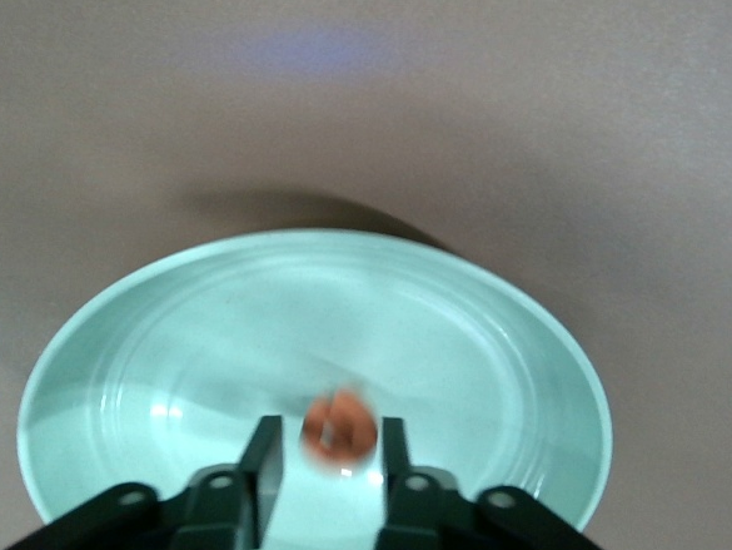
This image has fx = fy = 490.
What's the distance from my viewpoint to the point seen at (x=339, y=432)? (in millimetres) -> Depth: 155 millimetres.
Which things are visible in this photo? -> The photo shows a pale turquoise dish, a small blurry orange-brown object, a pair of black gripper fingers and a plain greyish-brown surface.
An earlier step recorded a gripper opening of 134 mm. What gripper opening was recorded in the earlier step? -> It was 134 mm.
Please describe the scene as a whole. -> A shallow, glossy turquoise dish rests on a plain greyish-brown surface and casts a shadow behind it. Two black gripper fingers reach in from the bottom of the view, with a small, blurry orange-brown object between their tips.
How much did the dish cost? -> The photo cannot show that.
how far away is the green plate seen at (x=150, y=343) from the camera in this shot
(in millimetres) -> 157 millimetres from the camera.
